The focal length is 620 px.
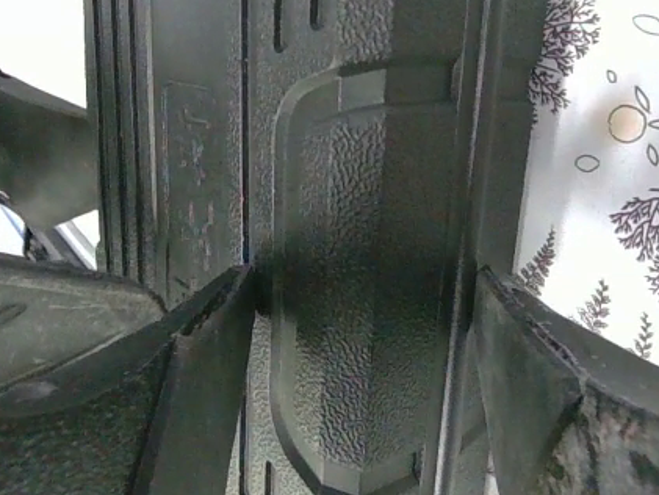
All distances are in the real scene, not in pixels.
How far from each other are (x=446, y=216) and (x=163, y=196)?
0.10 metres

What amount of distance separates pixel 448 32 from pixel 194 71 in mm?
75

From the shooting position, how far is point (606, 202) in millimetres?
146

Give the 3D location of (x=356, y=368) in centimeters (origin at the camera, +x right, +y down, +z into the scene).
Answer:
(0.6, 2.5, 12.9)

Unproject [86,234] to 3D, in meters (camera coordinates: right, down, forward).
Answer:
(-0.174, -0.010, 0.451)

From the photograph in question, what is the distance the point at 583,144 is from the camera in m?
0.15

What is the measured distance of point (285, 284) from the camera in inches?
5.45

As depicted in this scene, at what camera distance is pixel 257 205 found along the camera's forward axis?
0.475ft

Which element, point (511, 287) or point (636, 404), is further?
point (511, 287)

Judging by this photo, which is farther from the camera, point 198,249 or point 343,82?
point 198,249

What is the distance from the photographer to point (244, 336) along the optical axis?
0.14 m

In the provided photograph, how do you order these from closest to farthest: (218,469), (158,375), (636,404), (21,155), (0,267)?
(636,404), (158,375), (218,469), (0,267), (21,155)

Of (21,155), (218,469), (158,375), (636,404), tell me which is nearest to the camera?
(636,404)

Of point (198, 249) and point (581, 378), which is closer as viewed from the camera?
point (581, 378)

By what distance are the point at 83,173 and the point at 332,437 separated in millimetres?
168

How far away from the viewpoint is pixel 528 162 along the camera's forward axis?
0.16 m

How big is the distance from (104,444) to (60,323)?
11.1 cm

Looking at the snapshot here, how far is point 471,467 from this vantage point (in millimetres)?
158

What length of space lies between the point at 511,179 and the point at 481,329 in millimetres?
36

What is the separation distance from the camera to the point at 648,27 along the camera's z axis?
0.425 ft

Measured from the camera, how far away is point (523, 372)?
3.91 inches

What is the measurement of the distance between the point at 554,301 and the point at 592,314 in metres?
0.01

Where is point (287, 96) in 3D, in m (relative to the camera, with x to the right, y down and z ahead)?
(-0.009, -0.032, 0.128)
